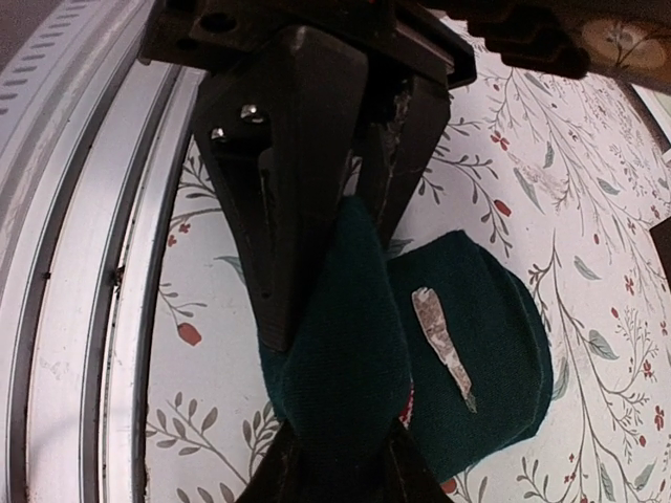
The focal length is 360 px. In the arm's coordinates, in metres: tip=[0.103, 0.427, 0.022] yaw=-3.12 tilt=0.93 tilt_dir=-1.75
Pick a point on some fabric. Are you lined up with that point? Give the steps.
Fabric: pixel (339, 387)
Where the gripper would land, going straight down: (341, 431)
Error right in the image ≈ -0.006 m
Error up in the image ≈ 0.012 m
Image right, in the arm's axes = (cos(yaw), sin(yaw)) = (cos(-3.12), sin(-3.12)) = (-1.000, -0.022)
Image up, in the arm's axes = (-sin(yaw), cos(yaw)) = (0.022, -1.000)
Move = error right · image right + error up · image up = -0.006 · (-1.000, -0.022) + 0.012 · (0.022, -1.000) = (0.006, -0.012) m
Target = tip + move = (0.103, 0.427) + (0.006, -0.012) = (0.109, 0.415) m
Length of the move = √(0.006² + (-0.012)²) = 0.013 m
Lined up (within 0.02 m)? 0.013 < 0.02, so yes
